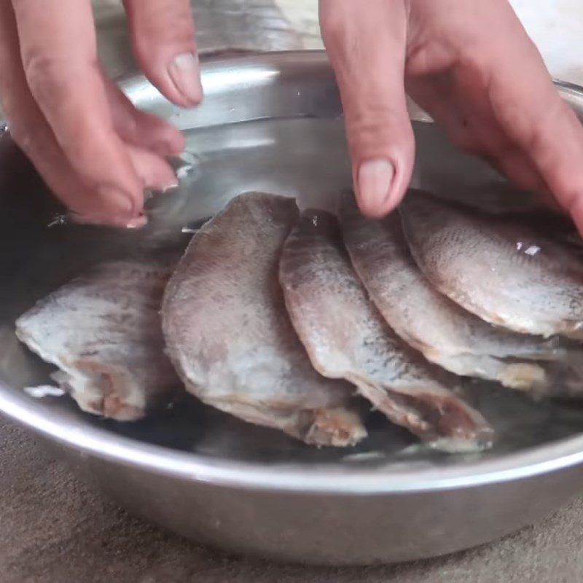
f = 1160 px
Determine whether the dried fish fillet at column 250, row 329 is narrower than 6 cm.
yes
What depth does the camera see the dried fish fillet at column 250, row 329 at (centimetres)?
39 cm
